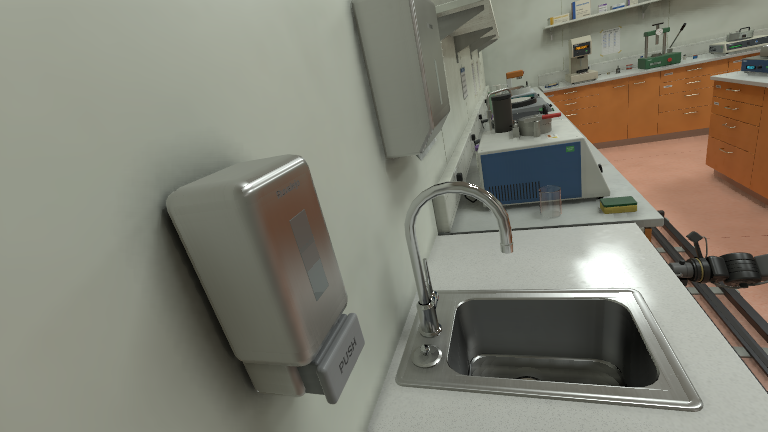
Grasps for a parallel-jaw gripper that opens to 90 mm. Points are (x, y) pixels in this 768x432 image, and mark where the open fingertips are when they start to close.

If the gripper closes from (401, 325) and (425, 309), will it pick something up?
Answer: No

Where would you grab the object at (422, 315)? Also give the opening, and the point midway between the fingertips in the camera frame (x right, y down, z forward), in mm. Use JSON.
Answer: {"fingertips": [[411, 320], [444, 313]], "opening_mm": 77, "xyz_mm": [100, 229, 809]}

